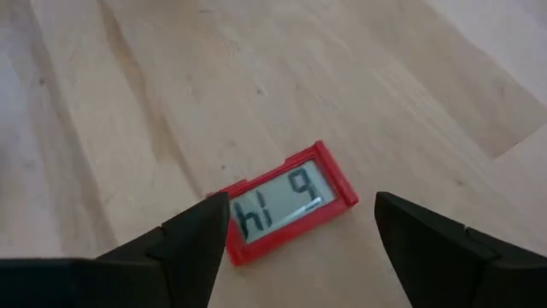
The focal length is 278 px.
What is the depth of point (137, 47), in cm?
18.0
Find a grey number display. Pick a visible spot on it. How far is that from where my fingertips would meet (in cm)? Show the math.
Where the fingertips would meet: pixel (301, 202), depth: about 10.9 cm
Grey number display: pixel (287, 206), depth: about 12.7 cm
Ahead = object depth - fingertip depth = 12.7 - 10.9 = 1.8 cm
Right of the fingertips: about -0.5 cm
Down from the fingertips: about 0.5 cm
Straight-line distance = sqrt(ahead^2 + right^2 + down^2) = sqrt(1.8^2 + (-0.5)^2 + 0.5^2) = 1.9 cm
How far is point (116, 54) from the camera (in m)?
0.178
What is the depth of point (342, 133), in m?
0.153
